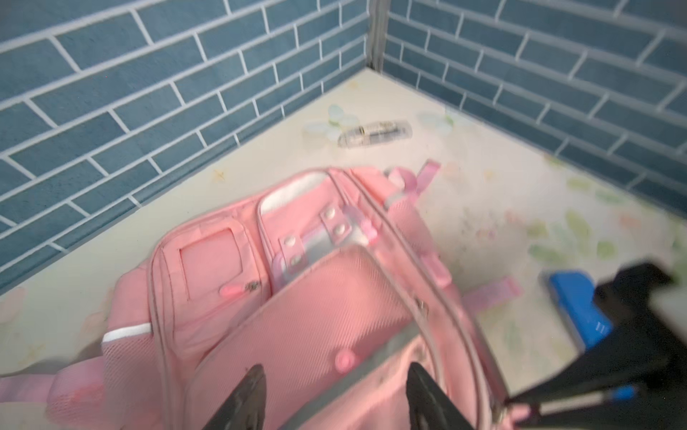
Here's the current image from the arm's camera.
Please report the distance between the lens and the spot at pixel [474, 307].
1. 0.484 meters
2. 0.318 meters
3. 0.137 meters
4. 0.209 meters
2. 0.318 meters

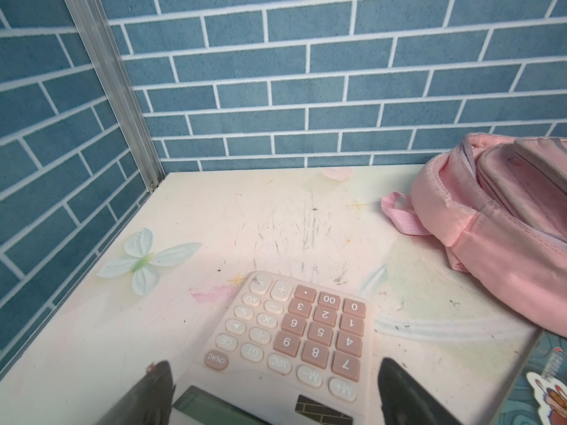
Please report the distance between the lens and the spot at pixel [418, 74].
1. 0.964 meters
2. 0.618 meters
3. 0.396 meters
3. 0.396 meters

